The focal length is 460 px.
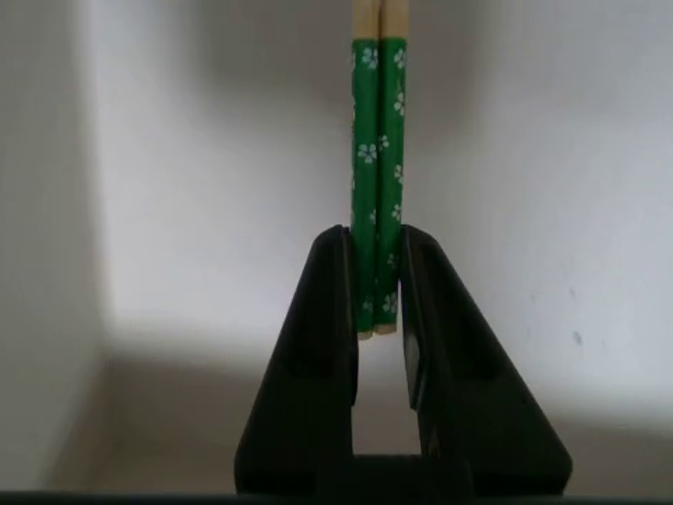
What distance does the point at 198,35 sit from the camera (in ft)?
0.480

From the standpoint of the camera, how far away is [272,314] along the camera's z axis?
19.8 centimetres

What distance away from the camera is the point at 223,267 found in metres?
0.189

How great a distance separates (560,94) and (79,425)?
0.224 m

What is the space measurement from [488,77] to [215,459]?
0.700 feet

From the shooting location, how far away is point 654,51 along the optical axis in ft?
0.466

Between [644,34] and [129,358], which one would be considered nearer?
[644,34]

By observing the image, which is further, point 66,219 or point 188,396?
point 188,396

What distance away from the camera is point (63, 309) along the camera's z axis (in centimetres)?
16.8

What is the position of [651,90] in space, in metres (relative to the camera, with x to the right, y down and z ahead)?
(0.102, -0.053, 0.147)

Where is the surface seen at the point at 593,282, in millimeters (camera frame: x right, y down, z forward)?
(102, 12, 181)

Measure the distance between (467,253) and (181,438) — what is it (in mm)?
171

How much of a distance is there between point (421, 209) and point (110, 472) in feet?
0.623

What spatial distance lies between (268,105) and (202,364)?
0.407 feet

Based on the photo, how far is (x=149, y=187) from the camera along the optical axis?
17.4 cm

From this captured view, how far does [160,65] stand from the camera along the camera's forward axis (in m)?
0.151

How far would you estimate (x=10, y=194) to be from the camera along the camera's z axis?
0.430 ft

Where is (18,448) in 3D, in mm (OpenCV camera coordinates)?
(-107, 66, 154)

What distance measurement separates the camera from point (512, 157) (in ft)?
0.524

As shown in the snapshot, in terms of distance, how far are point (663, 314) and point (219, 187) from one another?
18.5 centimetres
